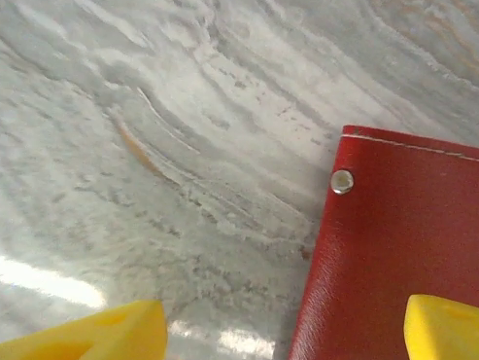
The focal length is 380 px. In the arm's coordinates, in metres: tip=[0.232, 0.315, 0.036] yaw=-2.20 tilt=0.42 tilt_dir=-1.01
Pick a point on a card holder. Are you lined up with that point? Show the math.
Card holder: pixel (436, 241)
Going straight down, the gripper lands at: (273, 284)
Offset right in the image ~ 0.044 m
Offset up in the image ~ 0.015 m
Image right, in the arm's axes = (cos(yaw), sin(yaw)) = (cos(-2.20), sin(-2.20)) = (-0.589, -0.808)
Image up, in the arm's axes = (-sin(yaw), cos(yaw)) = (0.808, -0.589)
Move = offset right * image right + offset up * image up = 0.044 * (-0.589, -0.808) + 0.015 * (0.808, -0.589) = (-0.014, -0.044) m
Target = tip + move = (0.232, 0.315) + (-0.014, -0.044) = (0.218, 0.271) m
Distance to move = sqrt((-0.014)**2 + (-0.044)**2) = 0.046 m
Lined up (within 0.02 m)? 0.046 >= 0.02, so no
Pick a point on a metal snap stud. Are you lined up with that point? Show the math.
Metal snap stud: pixel (340, 180)
Going straight down, the gripper lands at: (273, 284)
Offset right in the image ~ 0.018 m
Offset up in the image ~ 0.032 m
Image right, in the arm's axes = (cos(yaw), sin(yaw)) = (cos(-2.20), sin(-2.20)) = (-0.589, -0.808)
Image up, in the arm's axes = (-sin(yaw), cos(yaw)) = (0.808, -0.589)
Move = offset right * image right + offset up * image up = 0.018 * (-0.589, -0.808) + 0.032 * (0.808, -0.589) = (0.015, -0.033) m
Target = tip + move = (0.232, 0.315) + (0.015, -0.033) = (0.247, 0.282) m
Distance to move = sqrt(0.015**2 + (-0.033)**2) = 0.036 m
Lined up (within 0.02 m)? 0.036 >= 0.02, so no
